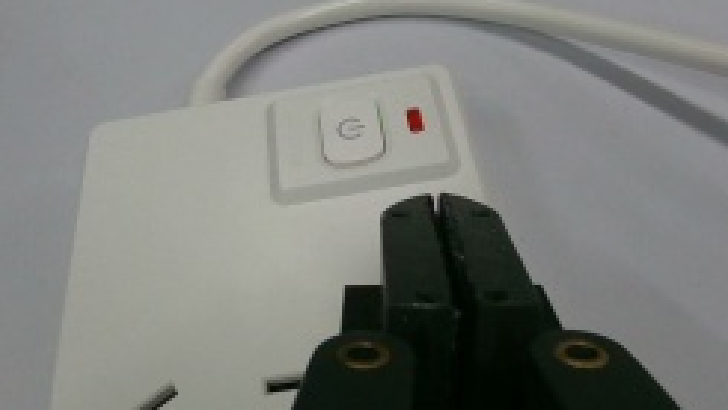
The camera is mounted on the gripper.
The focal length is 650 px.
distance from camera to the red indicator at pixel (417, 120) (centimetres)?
13.7 centimetres
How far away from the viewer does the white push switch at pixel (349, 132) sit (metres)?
0.136 metres
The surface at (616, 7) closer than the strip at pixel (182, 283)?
no
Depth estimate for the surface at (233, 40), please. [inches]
7.8 inches
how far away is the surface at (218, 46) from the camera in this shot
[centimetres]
19.7 centimetres
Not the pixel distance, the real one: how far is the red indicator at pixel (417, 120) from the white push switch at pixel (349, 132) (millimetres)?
15 millimetres
